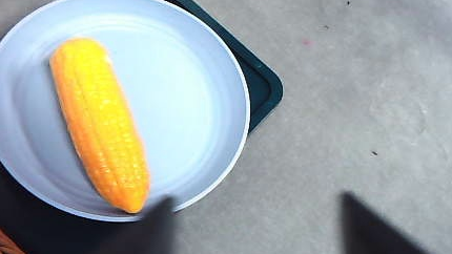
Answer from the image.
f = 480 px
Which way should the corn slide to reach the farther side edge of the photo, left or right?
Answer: Right.
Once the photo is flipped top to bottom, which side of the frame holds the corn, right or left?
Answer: Left.
